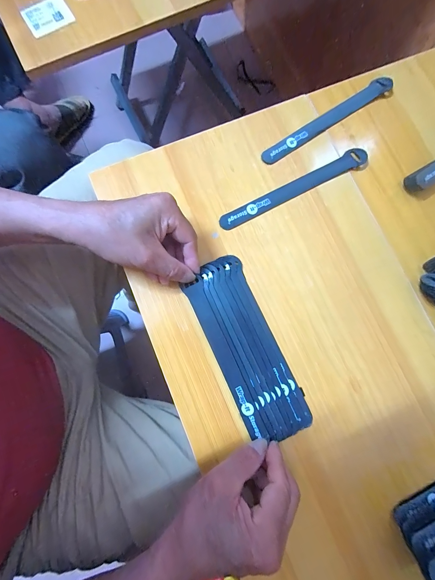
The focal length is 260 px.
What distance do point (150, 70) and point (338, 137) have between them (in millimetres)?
849

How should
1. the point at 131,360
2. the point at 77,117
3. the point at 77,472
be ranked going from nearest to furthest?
the point at 77,472
the point at 131,360
the point at 77,117

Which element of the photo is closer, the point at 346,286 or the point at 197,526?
the point at 197,526

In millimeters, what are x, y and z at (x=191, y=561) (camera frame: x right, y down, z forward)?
(-20, 208, 198)

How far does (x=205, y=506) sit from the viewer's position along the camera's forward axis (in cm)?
21.0

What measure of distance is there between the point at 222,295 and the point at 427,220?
0.879 feet

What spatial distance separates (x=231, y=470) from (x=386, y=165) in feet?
1.292

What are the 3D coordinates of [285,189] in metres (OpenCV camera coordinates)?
(0.084, -0.124, 0.318)

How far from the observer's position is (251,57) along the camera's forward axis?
0.906 m

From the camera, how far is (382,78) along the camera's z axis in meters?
0.337

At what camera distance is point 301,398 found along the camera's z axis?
0.278m

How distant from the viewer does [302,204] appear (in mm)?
312

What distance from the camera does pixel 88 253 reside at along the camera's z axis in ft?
1.197

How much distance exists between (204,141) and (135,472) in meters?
0.417

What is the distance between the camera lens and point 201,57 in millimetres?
826

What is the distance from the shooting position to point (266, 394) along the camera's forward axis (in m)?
0.274

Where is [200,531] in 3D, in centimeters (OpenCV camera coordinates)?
(-1.4, 18.9, 20.2)

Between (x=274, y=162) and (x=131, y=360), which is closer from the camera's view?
(x=274, y=162)

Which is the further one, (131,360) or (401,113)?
(131,360)

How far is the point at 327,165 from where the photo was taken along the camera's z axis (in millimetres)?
324

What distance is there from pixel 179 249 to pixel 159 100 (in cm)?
90.2

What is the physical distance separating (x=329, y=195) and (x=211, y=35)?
3.328 ft

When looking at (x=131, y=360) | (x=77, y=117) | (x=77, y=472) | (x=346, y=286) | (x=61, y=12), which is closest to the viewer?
(x=346, y=286)
